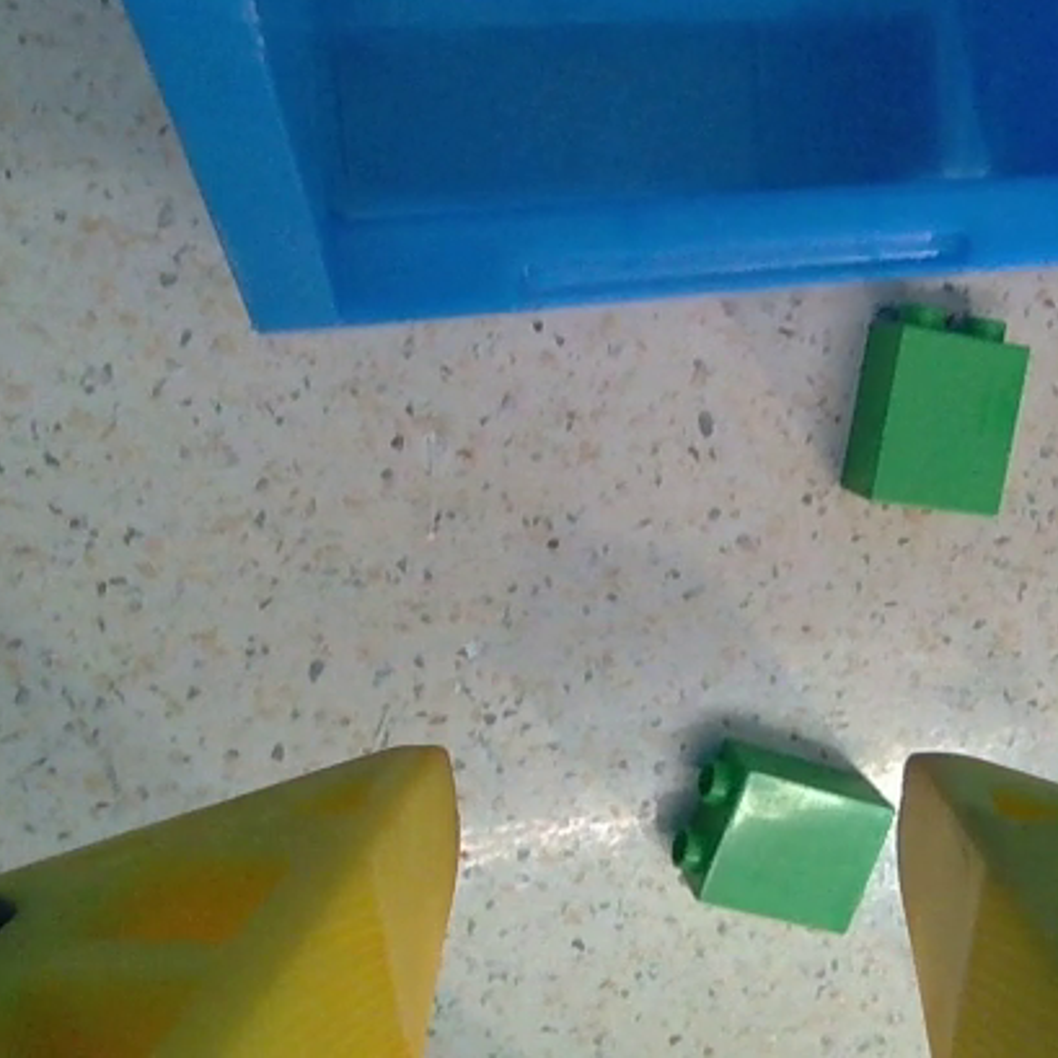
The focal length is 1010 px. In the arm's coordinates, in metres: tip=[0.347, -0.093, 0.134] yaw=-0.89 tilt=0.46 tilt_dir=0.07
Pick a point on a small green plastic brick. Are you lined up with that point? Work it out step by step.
Small green plastic brick: at (785, 831)
Where the gripper would land: (517, 543)
Error right in the picture ≈ 0.055 m
Error up in the picture ≈ -0.064 m
Picture right, in the arm's axes = (cos(yaw), sin(yaw)) = (cos(-0.89), sin(-0.89)) = (0.629, -0.777)
Picture up, in the arm's axes = (-sin(yaw), cos(yaw)) = (0.777, 0.629)
Move = error right × picture right + error up × picture up = 0.055 × (0.629, -0.777) + (-0.064) × (0.777, 0.629) = (-0.015, -0.083) m
Target = tip + move = (0.347, -0.093) + (-0.015, -0.083) = (0.332, -0.176) m
Length of the move = √((-0.015)² + (-0.083)²) = 0.084 m
Lined up (within 0.02 m)? 0.084 ≥ 0.02, so no
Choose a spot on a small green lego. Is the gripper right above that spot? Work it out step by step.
Small green lego: at (940, 384)
Where the gripper would land: (517, 543)
Error right in the picture ≈ 0.088 m
Error up in the picture ≈ 0.033 m
Picture right, in the arm's axes = (cos(yaw), sin(yaw)) = (cos(-0.89), sin(-0.89)) = (0.629, -0.777)
Picture up, in the arm's axes = (-sin(yaw), cos(yaw)) = (0.777, 0.629)
Move = error right × picture right + error up × picture up = 0.088 × (0.629, -0.777) + 0.033 × (0.777, 0.629) = (0.081, -0.048) m
Target = tip + move = (0.347, -0.093) + (0.081, -0.048) = (0.428, -0.141) m
Length of the move = √(0.081² + (-0.048)²) = 0.094 m
Lined up (within 0.02 m)? 0.094 ≥ 0.02, so no
